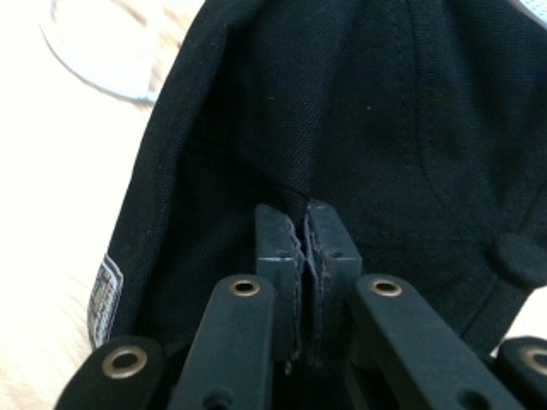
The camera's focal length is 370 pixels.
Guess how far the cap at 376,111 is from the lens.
Approx. 0.129 m

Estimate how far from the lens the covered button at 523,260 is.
Approx. 0.150 m

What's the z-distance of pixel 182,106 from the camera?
Approx. 0.093 m

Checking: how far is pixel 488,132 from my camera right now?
Approx. 0.151 m

